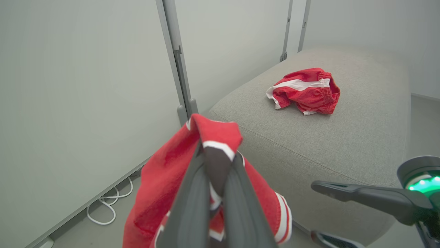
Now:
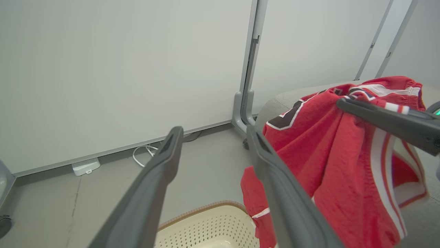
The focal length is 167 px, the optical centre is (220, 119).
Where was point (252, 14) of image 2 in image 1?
[163, 26]
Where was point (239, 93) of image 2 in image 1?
[180, 106]
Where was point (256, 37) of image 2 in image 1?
[177, 48]
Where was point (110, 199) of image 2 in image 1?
out of view
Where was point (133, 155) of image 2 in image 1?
[88, 215]
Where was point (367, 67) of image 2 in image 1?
[289, 41]
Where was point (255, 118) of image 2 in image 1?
hidden
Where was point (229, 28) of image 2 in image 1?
[143, 48]
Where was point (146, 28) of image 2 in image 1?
[39, 83]
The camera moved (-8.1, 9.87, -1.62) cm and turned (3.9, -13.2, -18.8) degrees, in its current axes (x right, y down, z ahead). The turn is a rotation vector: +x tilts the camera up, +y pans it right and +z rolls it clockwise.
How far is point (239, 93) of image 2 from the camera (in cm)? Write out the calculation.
Match in image 1: (180, 106)
Lens distortion: small
Without the rotation = (180, 106) rotated by (-3.9, 13.2, 18.8) degrees = (223, 112)
Disparity in y = 112 - 93 = 19 px
Pixels from centre = 112 - 119 = -7 px
Depth = (focal length * move down - pixels from centre * move ahead) / disparity = (167 * 9.87 - (-7) * (-1.62)) / 19 = (1648.29 - 11.34) / 19 = 1636.95 / 19 = 86.2 cm
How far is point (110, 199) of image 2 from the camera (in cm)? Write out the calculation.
Match in image 1: out of view, so can't triangulate
Depth by eye ~ 57.5 cm
